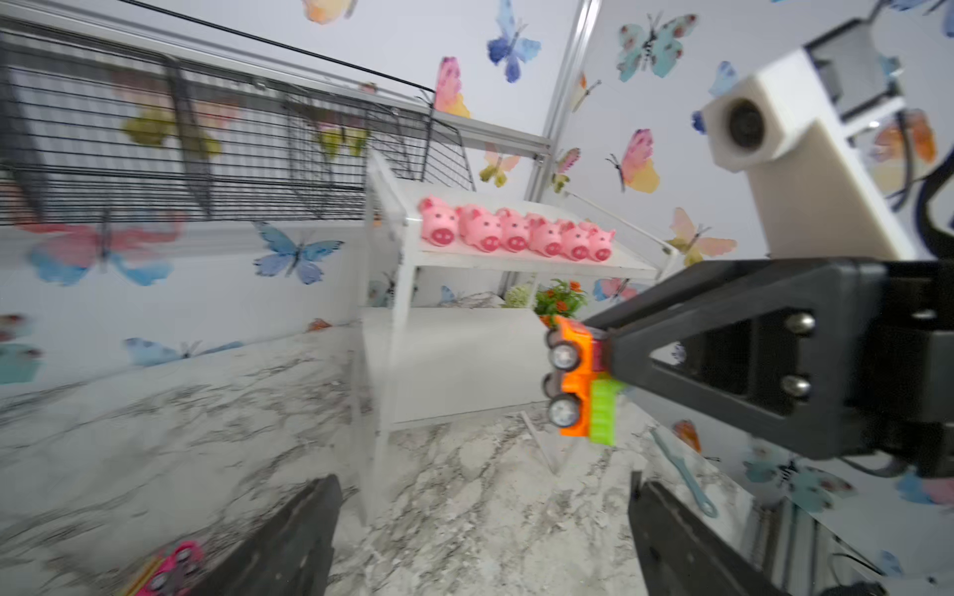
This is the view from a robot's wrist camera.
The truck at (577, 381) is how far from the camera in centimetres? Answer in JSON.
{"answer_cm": 12.1}

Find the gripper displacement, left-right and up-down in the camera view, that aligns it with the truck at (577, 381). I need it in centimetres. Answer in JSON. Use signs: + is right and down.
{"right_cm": 3.5, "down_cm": -1.0}

